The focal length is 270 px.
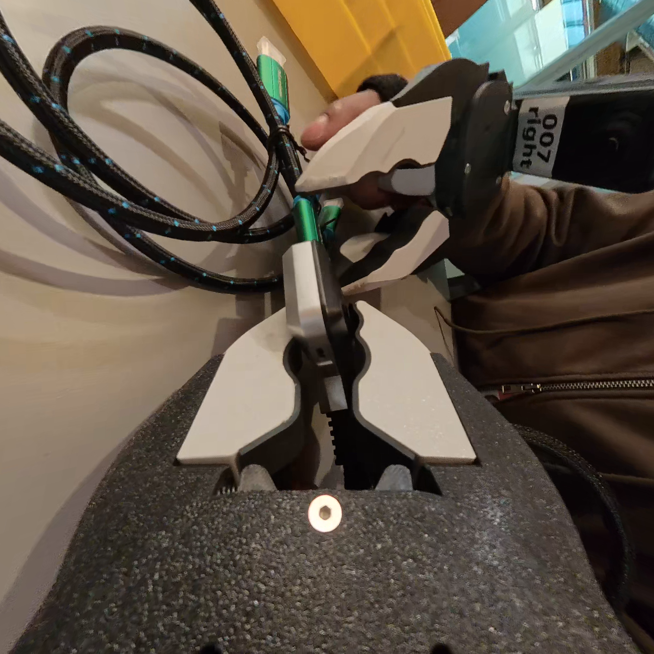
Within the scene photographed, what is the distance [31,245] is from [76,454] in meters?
0.07

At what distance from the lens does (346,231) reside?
247 mm

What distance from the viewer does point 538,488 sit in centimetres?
5.7

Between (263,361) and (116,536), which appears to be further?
(263,361)

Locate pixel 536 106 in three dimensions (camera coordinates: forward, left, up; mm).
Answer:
(155, -118, 124)

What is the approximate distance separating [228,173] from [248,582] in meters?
0.18

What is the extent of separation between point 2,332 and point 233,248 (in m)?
0.09

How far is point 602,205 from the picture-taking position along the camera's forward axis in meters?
0.32

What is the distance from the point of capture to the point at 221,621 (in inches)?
1.51

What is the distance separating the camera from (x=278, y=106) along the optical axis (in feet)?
0.48

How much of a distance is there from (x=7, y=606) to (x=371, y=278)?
16.8 cm

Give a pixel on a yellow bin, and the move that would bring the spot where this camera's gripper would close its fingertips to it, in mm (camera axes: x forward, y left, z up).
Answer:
(354, 35), offset (115, -26, 265)

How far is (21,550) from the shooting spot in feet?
0.24

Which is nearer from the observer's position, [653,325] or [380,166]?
[380,166]

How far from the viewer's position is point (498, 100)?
0.503 feet

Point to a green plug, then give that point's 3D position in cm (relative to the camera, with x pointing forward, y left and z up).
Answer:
(306, 223), at (11.6, 0.9, 4.4)

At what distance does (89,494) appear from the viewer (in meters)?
0.09

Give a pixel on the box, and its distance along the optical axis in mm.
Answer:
[308,283], 93 mm

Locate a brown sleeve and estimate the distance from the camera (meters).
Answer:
[572, 221], 0.337 meters

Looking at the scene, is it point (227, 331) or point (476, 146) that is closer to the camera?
point (227, 331)

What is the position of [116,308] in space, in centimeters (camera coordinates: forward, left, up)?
(10.3, 7.9, 0.7)
